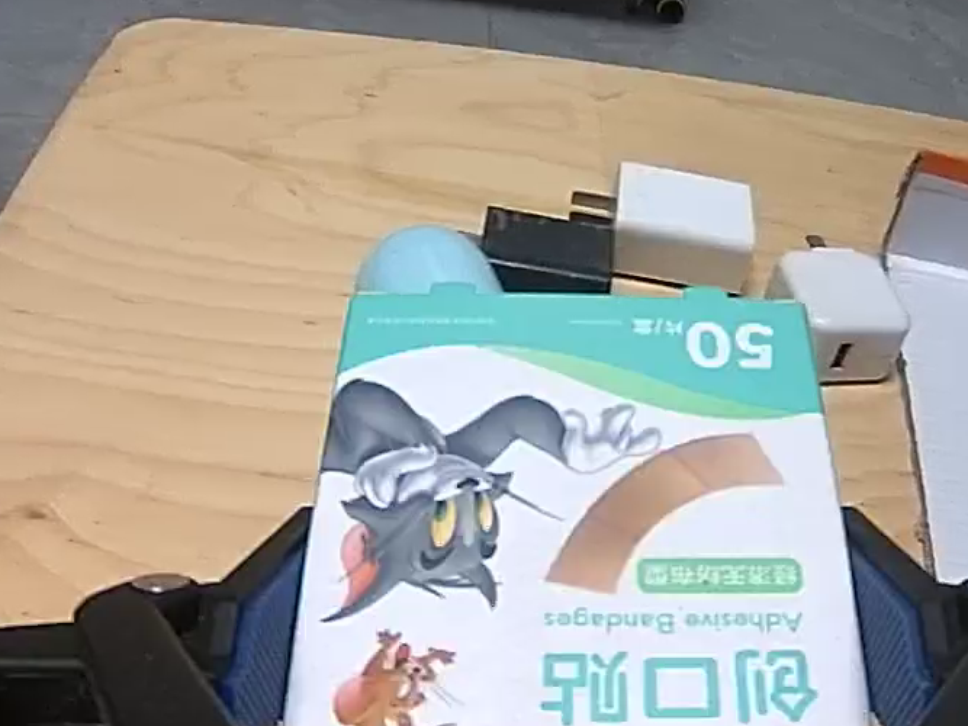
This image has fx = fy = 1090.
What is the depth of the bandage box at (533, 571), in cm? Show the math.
Real size ≈ 6.5 cm
Edge pixels: (302, 584), (846, 554)
Apparent size = sqrt((846 - 302)^2 + (584 - 554)^2) = 545 px
Distance = focal length * real size / apparent size = 1090 * 6.5 / 545 = 13.0 cm
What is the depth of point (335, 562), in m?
0.125
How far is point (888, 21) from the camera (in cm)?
153.9
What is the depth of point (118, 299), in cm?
32.6
